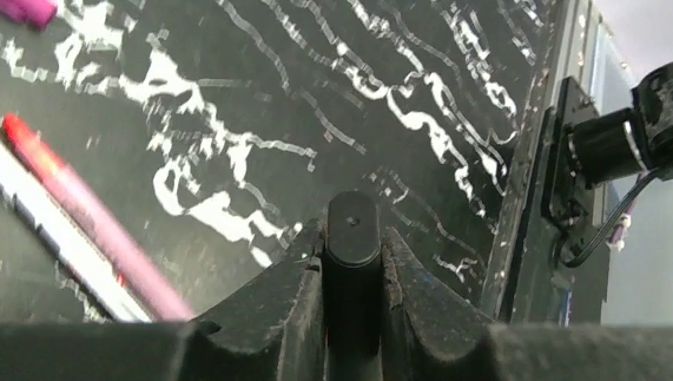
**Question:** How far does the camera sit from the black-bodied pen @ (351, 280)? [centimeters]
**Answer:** The depth is 11.2 centimeters.

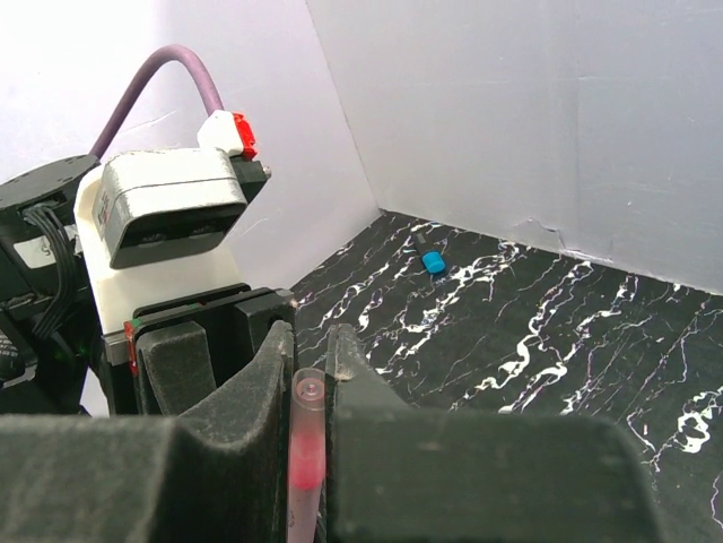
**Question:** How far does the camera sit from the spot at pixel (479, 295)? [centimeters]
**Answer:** The depth is 62.8 centimeters.

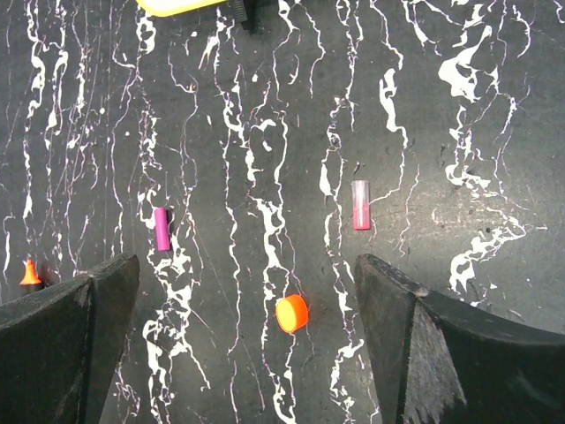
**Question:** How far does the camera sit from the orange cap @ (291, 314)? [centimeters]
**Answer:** The depth is 29.6 centimeters.

